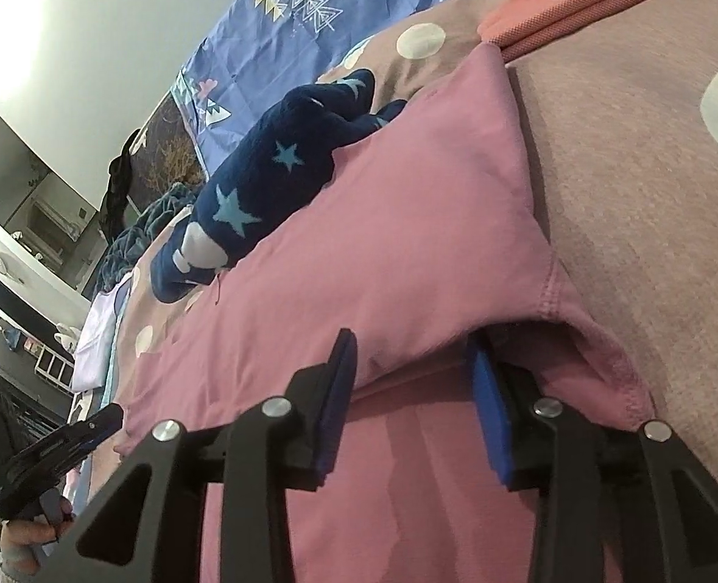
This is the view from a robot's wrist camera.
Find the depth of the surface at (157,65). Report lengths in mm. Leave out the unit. 1020
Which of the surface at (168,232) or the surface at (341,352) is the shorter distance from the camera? surface at (341,352)
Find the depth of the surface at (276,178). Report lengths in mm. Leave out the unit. 305
